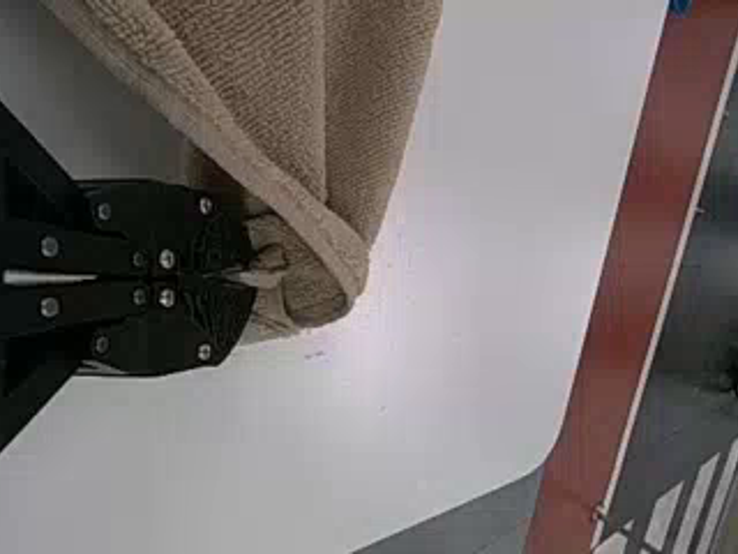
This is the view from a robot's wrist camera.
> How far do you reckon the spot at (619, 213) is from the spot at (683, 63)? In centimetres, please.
71.9 centimetres
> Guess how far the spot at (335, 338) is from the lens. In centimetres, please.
26.8 centimetres
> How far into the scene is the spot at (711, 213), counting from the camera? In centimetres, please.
270.3 centimetres
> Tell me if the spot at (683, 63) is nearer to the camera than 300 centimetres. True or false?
True
